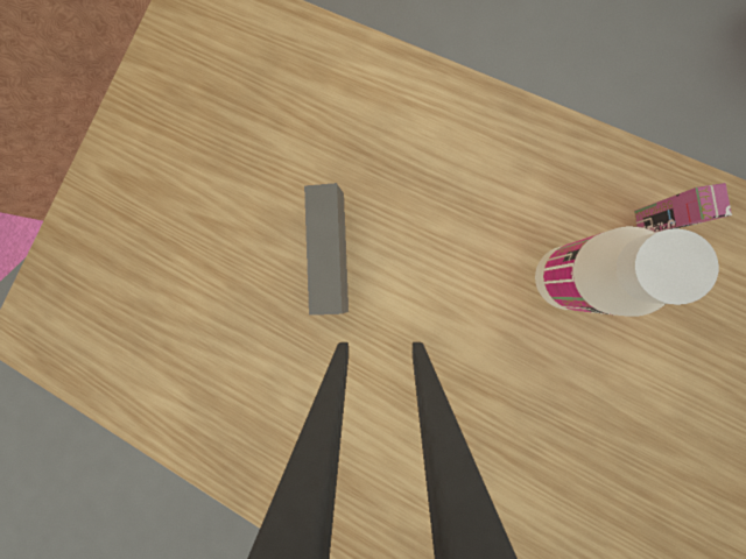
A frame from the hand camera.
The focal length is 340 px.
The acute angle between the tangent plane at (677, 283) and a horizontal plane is 0°.
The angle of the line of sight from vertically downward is 7°.
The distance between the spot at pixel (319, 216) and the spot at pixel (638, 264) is 172mm.
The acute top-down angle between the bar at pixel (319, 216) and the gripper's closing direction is 88°.
